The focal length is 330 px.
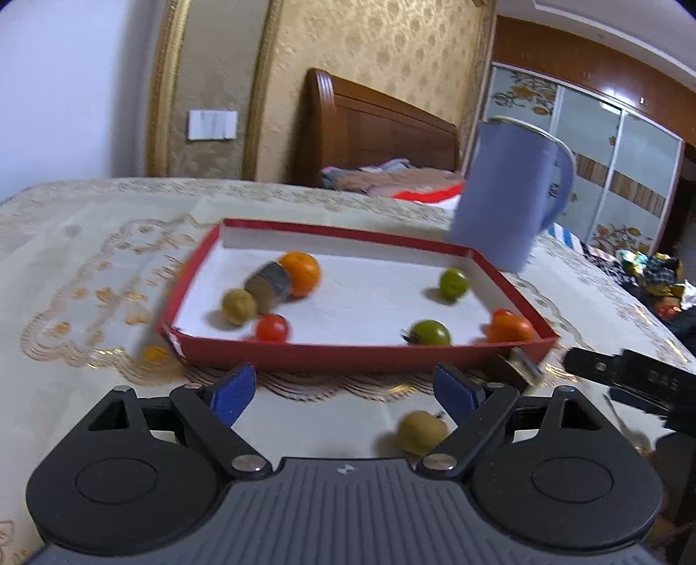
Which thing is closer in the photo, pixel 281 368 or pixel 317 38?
pixel 281 368

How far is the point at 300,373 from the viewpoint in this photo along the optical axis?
0.700 feet

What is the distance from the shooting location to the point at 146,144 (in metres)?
0.70

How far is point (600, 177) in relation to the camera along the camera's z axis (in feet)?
7.99

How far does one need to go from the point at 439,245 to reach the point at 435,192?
3.607 ft

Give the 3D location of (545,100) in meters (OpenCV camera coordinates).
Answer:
(2.126, -2.003, 2.542)

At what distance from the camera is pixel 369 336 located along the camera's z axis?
26.4cm

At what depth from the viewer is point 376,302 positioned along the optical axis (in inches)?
12.15

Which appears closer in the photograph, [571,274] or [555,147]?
[555,147]

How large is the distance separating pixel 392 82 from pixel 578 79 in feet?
8.14

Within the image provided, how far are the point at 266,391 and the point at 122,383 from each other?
97 mm

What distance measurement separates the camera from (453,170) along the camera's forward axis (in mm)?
2419

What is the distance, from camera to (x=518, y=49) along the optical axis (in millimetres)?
2426

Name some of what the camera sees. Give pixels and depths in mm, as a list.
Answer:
- red tomato [272, 327]: 214 mm
- tan fruit [422, 431]: 164 mm
- brownish-yellow fruit [238, 307]: 230 mm
- bench [78, 244]: 292 mm
- red tray [349, 358]: 205 mm

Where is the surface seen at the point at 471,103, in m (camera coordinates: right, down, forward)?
(1.174, -1.722, 2.499)

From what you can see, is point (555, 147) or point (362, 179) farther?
point (362, 179)

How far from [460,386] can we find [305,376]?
12.8cm

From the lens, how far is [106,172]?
70.1 cm
